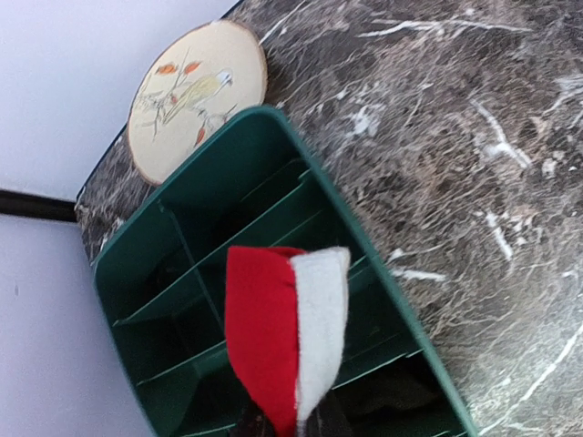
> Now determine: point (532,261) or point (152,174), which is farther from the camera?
point (152,174)
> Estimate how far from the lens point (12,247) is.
35.6 centimeters
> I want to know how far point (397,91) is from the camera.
24.0 centimeters
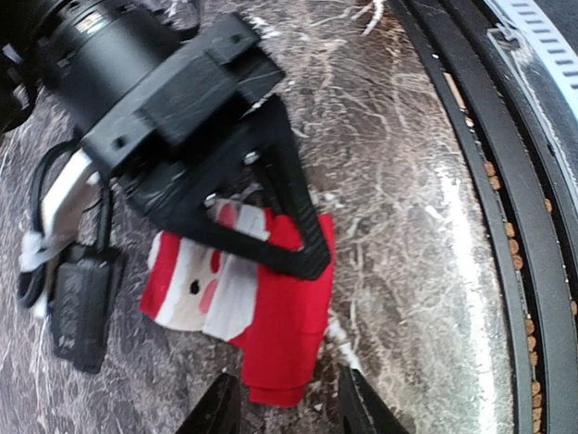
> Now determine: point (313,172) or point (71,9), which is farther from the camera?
point (313,172)
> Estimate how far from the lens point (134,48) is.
9.0 centimeters
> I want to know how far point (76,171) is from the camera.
8.9 centimeters
